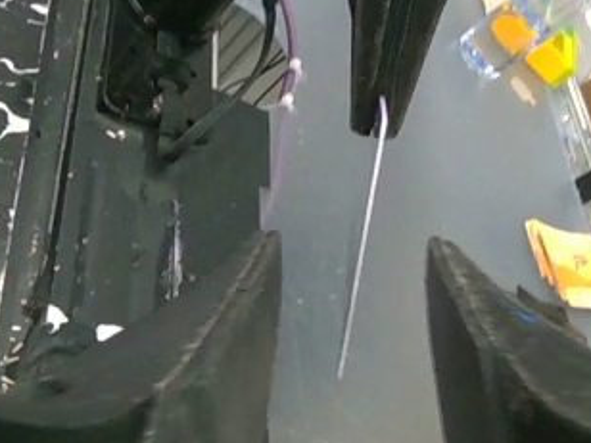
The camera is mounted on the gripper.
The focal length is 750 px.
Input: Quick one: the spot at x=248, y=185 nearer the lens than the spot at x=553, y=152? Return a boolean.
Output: True
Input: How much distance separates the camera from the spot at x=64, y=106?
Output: Approximately 419 millimetres.
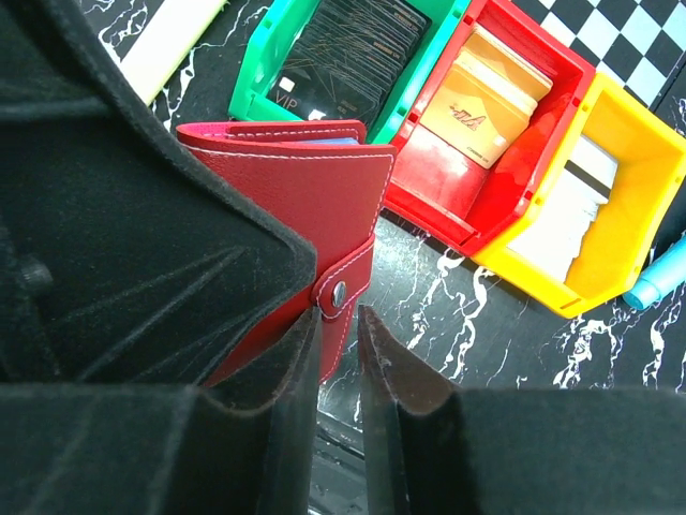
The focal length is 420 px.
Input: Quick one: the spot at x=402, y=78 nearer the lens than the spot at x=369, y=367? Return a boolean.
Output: False
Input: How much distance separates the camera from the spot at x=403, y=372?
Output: Approximately 87 millimetres.
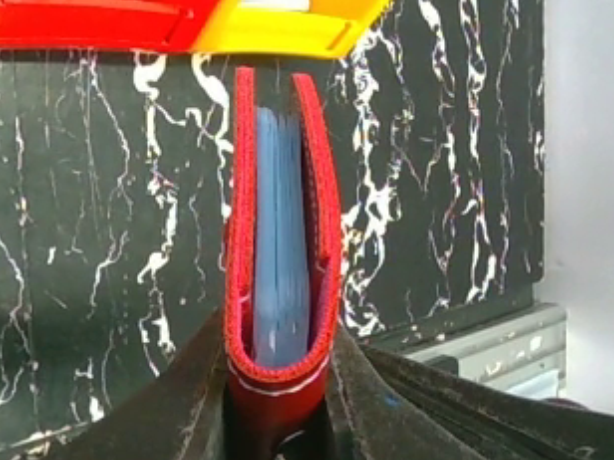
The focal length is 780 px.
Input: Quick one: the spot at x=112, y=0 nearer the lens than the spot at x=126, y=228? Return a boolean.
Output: True
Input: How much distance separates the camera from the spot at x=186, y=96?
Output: Approximately 437 millimetres.
